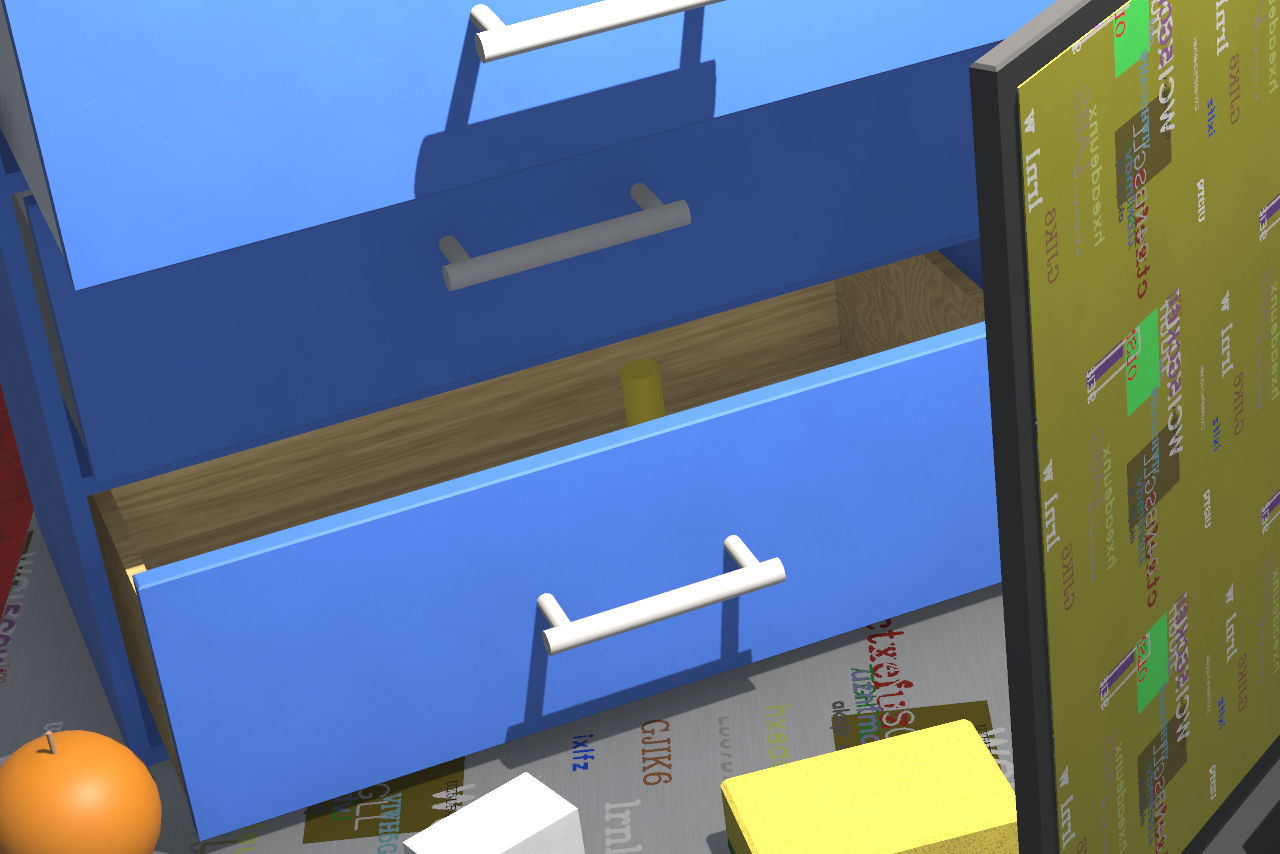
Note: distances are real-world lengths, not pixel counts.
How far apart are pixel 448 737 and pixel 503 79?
1.047 feet

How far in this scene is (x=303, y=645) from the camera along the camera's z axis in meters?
1.205

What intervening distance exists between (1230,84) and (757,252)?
47.4 cm

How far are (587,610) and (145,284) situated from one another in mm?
235

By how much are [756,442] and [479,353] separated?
12.6cm

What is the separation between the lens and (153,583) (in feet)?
3.827

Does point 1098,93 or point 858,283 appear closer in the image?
point 1098,93

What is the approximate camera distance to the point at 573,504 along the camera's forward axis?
1222mm

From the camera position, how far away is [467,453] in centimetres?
147.8

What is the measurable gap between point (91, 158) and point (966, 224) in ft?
1.459

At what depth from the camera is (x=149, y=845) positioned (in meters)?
1.206

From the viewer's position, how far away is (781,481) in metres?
1.256

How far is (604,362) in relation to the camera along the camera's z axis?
148.3 centimetres

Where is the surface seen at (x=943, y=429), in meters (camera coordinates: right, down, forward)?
(0.133, 0.001, 1.275)

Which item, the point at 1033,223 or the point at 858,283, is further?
the point at 858,283

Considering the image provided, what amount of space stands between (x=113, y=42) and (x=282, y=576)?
26.3cm

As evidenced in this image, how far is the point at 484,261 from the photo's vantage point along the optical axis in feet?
3.918

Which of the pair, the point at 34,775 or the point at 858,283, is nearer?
the point at 34,775

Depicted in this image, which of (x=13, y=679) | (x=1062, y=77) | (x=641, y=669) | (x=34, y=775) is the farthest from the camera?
(x=13, y=679)

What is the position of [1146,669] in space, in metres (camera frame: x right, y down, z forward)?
(0.151, 0.072, 0.865)

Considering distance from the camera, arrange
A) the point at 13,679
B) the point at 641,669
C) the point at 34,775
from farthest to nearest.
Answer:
the point at 13,679
the point at 641,669
the point at 34,775

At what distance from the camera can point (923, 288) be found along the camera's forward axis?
4.577 feet

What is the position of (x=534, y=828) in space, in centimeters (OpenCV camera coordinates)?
(-4.2, 16.0, 115.2)
